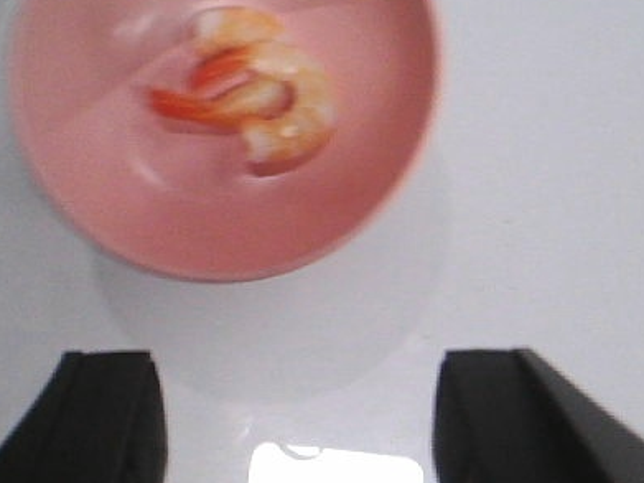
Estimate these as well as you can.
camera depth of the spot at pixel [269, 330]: 12.3 in
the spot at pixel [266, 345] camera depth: 12.2 in
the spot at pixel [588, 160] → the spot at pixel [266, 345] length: 5.8 in
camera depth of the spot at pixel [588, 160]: 13.0 in
